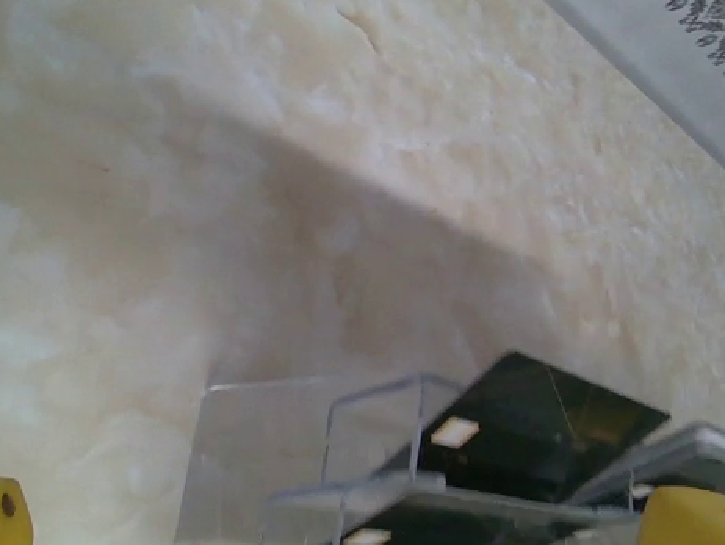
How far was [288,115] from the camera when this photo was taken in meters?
0.252

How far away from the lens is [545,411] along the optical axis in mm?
158

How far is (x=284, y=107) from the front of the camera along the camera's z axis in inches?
9.87

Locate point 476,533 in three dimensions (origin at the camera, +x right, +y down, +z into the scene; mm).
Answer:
(31, 71, 166)

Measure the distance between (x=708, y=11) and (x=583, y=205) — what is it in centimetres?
21.4

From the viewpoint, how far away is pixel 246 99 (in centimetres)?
23.8

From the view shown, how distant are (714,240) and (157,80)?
1.774ft

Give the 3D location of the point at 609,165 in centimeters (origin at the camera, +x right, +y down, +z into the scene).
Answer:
(17.7, -7.7, 45.3)

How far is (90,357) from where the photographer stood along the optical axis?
0.180 meters

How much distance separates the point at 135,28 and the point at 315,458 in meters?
0.167

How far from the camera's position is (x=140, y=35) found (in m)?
0.211

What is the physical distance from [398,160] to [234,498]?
0.552ft

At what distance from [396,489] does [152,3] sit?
0.184 meters

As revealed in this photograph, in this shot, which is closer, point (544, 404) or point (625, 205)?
point (544, 404)

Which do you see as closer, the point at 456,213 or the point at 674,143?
the point at 456,213

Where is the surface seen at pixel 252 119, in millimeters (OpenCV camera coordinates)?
(-43, -59, 239)

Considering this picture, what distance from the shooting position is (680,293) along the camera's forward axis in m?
0.502

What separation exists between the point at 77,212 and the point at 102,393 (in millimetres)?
56

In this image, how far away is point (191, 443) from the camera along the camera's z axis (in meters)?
0.197

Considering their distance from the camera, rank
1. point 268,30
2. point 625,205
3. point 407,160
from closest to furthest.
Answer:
point 268,30 < point 407,160 < point 625,205

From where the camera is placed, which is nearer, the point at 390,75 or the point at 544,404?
the point at 544,404

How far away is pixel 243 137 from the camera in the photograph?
0.234m

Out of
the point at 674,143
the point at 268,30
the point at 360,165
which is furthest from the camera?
the point at 674,143
